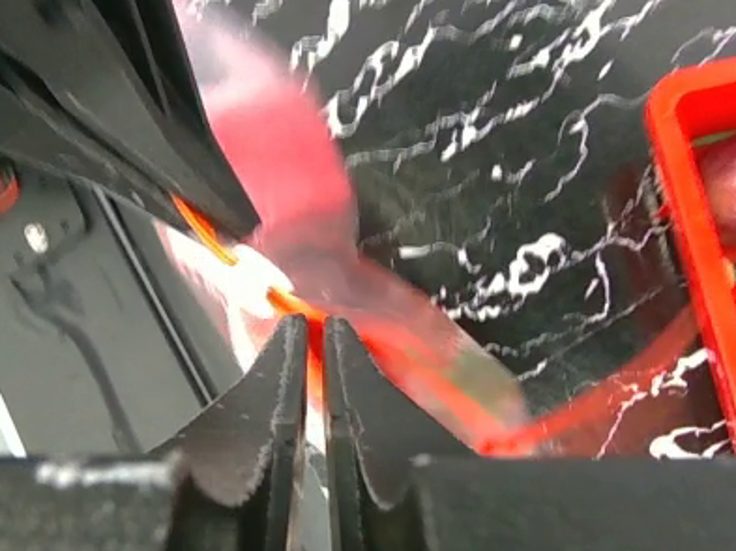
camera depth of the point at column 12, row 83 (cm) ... 13.3
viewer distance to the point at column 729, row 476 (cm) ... 3.5
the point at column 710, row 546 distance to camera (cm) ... 3.3
